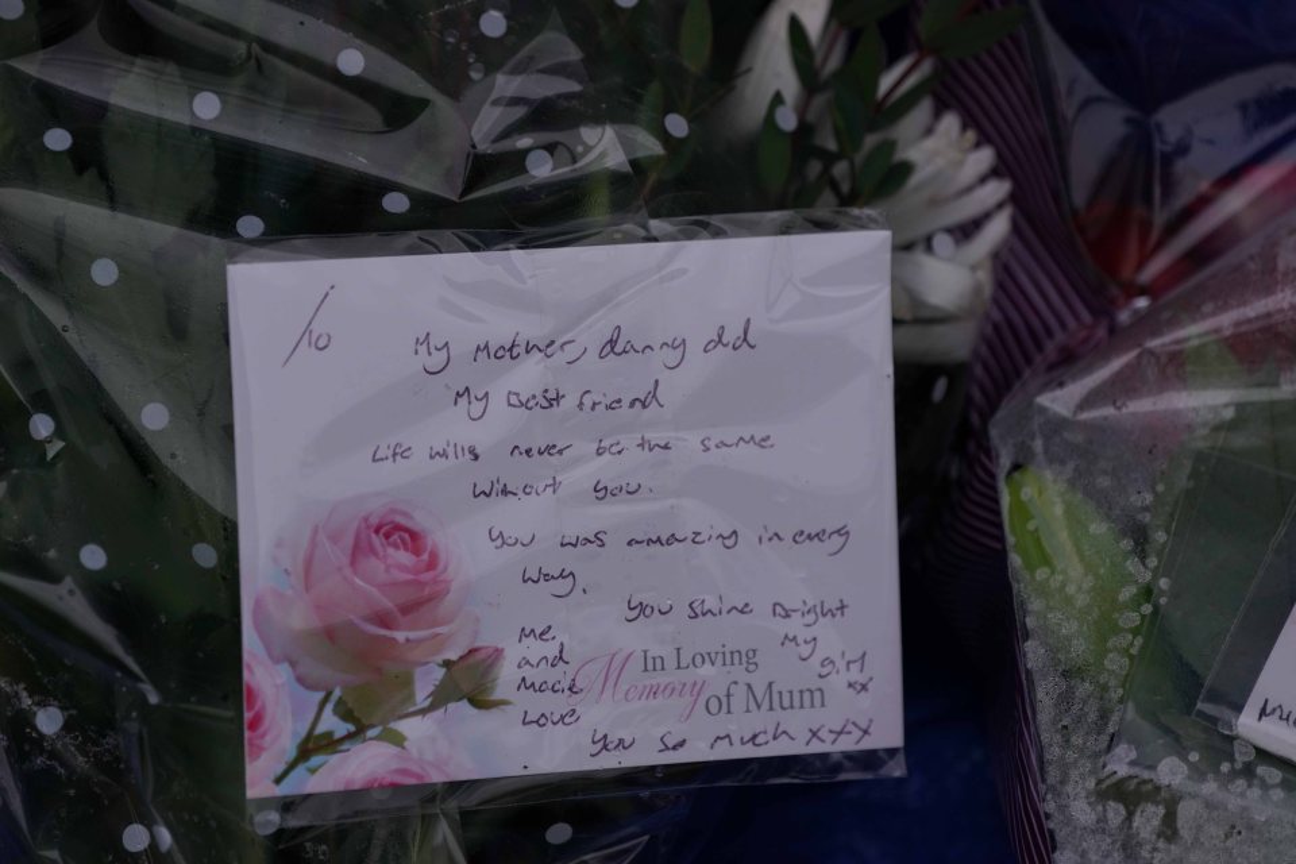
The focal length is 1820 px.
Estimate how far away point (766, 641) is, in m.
0.345
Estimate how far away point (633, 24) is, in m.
0.355
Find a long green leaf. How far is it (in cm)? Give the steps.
Pixel: (774, 150)
Edge pixels: (772, 195), (775, 93)
Size in pixels = sqrt((775 - 772)**2 + (195 - 93)**2) = 102 px
Real size ~ 2.0 cm
Distance = focal length * real size / size in pixels = 1820 * 2.0 / 102 = 35.7 cm
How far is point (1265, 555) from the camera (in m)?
0.343
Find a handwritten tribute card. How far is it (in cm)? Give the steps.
Pixel: (564, 506)
Edge pixels: (240, 550), (894, 469)
Size in pixels = sqrt((894 - 240)**2 + (550 - 469)**2) = 659 px
Real size ~ 12.3 cm
Distance = focal length * real size / size in pixels = 1820 * 12.3 / 659 = 34.0 cm
